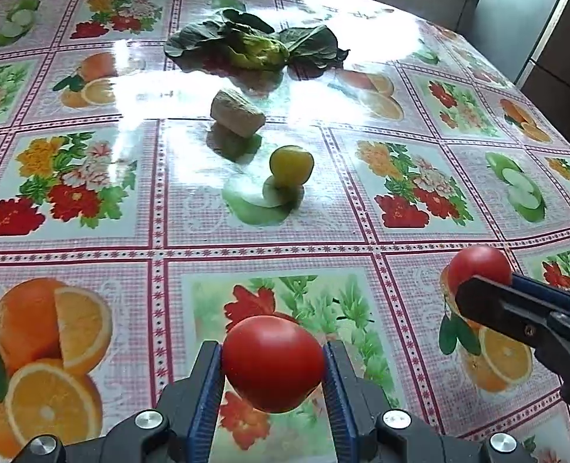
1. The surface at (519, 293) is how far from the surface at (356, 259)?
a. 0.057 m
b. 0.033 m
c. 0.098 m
c
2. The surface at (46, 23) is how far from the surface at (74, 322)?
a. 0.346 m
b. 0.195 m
a
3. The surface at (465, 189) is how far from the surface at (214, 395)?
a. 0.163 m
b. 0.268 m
b
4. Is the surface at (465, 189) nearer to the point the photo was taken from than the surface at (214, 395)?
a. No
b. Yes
a
